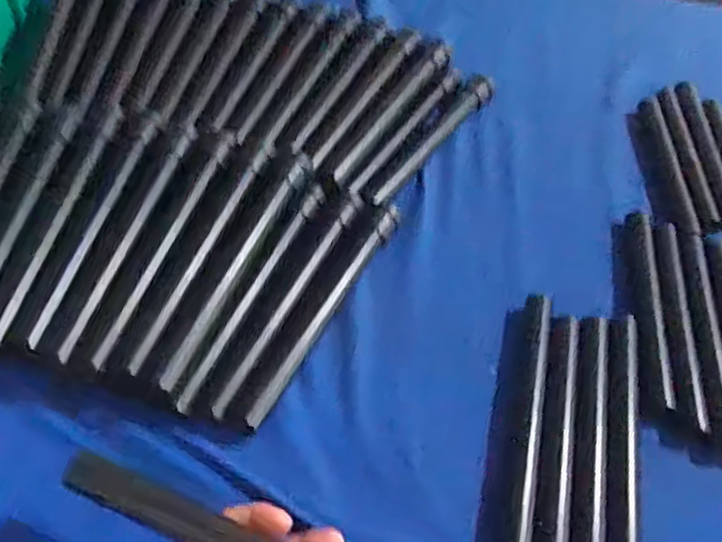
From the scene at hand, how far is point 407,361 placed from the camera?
21.00 inches

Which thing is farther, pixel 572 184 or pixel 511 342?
pixel 572 184

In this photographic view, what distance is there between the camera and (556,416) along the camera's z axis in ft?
1.628

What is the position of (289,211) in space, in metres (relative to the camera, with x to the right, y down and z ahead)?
(-0.064, -0.053, 0.579)

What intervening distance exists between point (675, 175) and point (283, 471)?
1.653 ft

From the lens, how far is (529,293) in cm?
58.1

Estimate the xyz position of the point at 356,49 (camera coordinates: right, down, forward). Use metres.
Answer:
(-0.005, -0.240, 0.702)

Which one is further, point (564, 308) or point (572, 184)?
point (572, 184)

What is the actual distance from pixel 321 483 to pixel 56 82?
1.480 ft

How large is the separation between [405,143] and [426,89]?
70 mm

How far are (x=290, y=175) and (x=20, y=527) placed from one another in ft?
1.094

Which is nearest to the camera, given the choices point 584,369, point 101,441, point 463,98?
point 101,441

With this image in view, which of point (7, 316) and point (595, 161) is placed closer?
point (7, 316)

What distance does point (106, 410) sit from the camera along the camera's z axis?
453 millimetres

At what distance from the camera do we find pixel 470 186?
65.9 centimetres

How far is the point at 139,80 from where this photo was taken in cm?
64.3

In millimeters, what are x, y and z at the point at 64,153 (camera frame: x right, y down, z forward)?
(-259, -103, 566)

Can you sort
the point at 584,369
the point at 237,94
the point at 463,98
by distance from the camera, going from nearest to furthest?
1. the point at 584,369
2. the point at 237,94
3. the point at 463,98

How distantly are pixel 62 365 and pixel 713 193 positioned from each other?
62.5 centimetres

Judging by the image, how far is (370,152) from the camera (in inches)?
25.12

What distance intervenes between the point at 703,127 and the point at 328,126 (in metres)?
0.432

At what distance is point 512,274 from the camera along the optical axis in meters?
0.594

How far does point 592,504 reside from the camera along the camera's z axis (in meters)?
0.459
